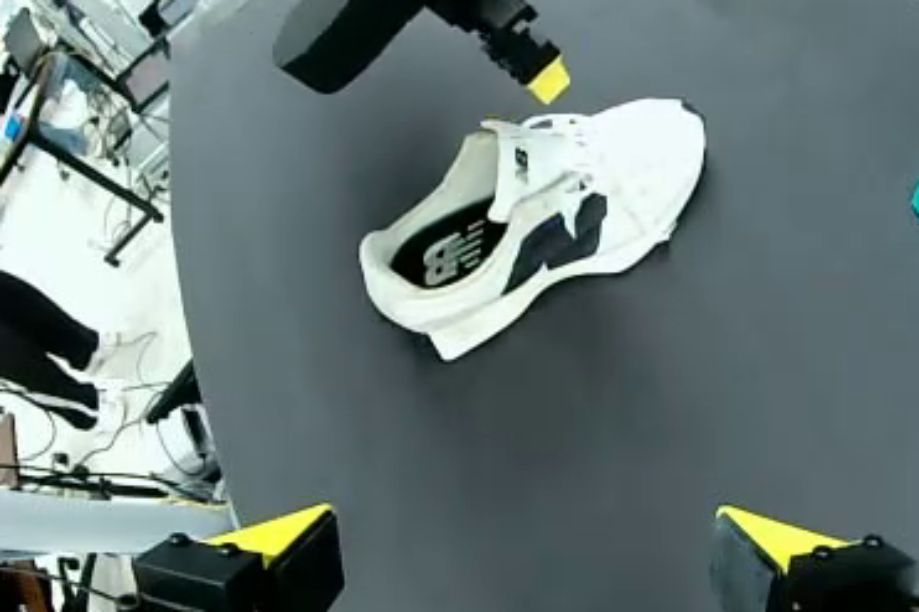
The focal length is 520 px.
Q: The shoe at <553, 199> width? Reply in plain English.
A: About 12.9 centimetres across.
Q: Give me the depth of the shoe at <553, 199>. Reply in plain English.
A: Roughly 34.2 centimetres.
